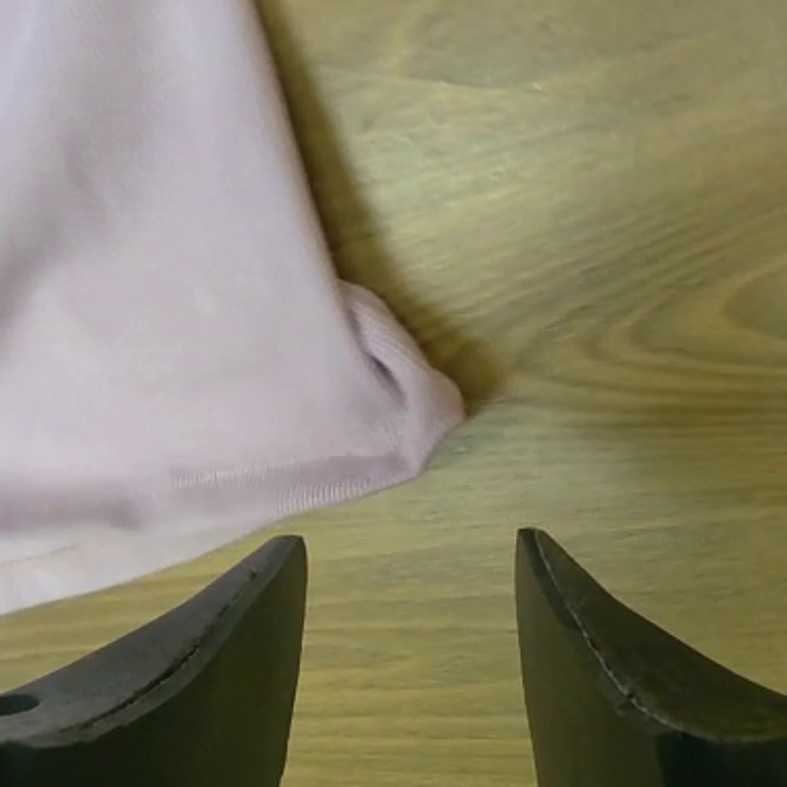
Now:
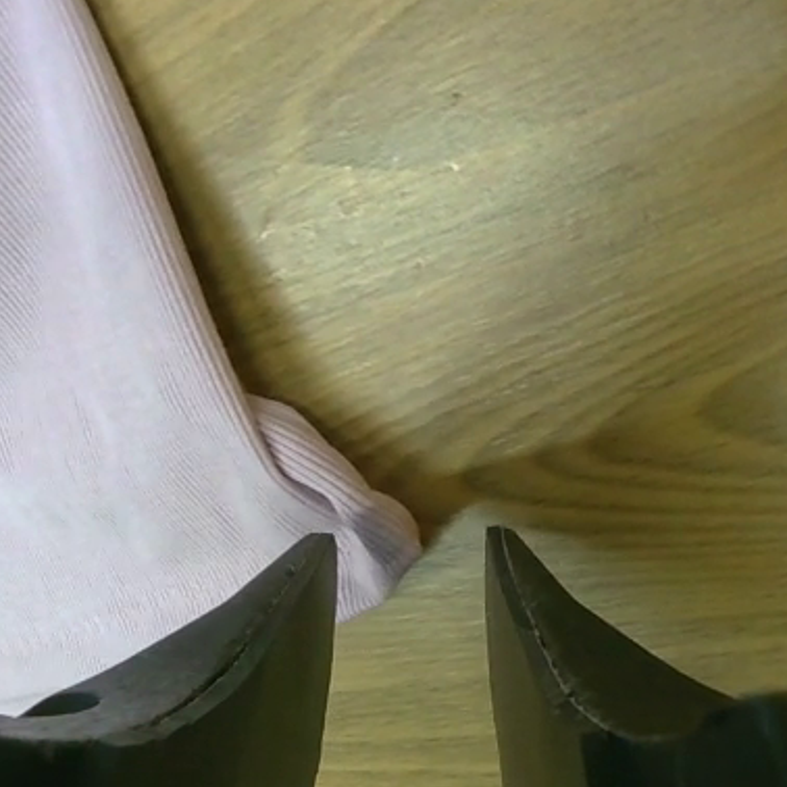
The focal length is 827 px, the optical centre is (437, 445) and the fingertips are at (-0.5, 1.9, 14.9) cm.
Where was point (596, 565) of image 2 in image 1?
[625, 442]
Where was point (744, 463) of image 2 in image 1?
[759, 354]
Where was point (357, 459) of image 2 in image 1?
[425, 341]
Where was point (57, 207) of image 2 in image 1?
[182, 103]
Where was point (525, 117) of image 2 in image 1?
[603, 49]
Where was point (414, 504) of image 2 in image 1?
[469, 383]
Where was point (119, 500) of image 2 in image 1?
[209, 370]
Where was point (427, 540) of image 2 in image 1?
[472, 415]
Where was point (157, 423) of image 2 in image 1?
[253, 300]
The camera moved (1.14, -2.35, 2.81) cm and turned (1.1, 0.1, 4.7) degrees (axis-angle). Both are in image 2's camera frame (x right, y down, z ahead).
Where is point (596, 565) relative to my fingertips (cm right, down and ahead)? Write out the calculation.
Same point in image 1: (625, 442)
Lens distortion: small
Without the rotation = (625, 442) rotated by (-1.1, -0.1, -4.7) degrees = (623, 443)
Parallax in y = 443 - 565 = -122 px
Pixels from centre = 443 - 445 = -2 px
Depth = (focal length * move down - pixels from centre * move ahead) / parallax = (827 * (-2.35) - (-2) * 2.81) / (-122) = (-1943.45 - (-5.62)) / (-122) = -1937.83 / (-122) = 15.9 cm
Right of the camera = (x - centre x) * depth / focal length = (596 - 437) * 15.9 / 827 = 3.1 cm
Down from the camera = (y - centre y) * depth / focal length = (565 - 445) * 15.9 / 827 = 2.3 cm
Offset = (right, down, depth) - fingertips = (3.1, 2.3, 15.9) - (-0.5, 1.9, 14.9) = (3.6, 0.4, 1.0) cm
If I closed now, would that point be between the fingertips? maybe
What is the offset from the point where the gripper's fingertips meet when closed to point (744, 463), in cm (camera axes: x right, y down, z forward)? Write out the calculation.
Same point in image 1: (759, 354)
Lens distortion: small
Without the rotation = (759, 354) rotated by (-1.1, -0.1, -4.7) degrees = (749, 344)
Parallax in y = 344 - 463 = -119 px
Pixels from centre = 344 - 445 = -101 px
Depth = (focal length * move down - pixels from centre * move ahead) / parallax = (827 * (-2.35) - (-101) * 2.81) / (-119) = (-1943.45 - (-283.81)) / (-119) = -1659.64 / (-119) = 13.9 cm
Right of the camera = (x - centre x) * depth / focal length = (744 - 437) * 13.9 / 827 = 5.2 cm
Down from the camera = (y - centre y) * depth / focal length = (463 - 445) * 13.9 / 827 = 0.3 cm
Offset = (right, down, depth) - fingertips = (5.2, 0.3, 13.9) - (-0.5, 1.9, 14.9) = (5.7, -1.6, -1.0) cm
If I closed now, would that point be between the fingertips? no
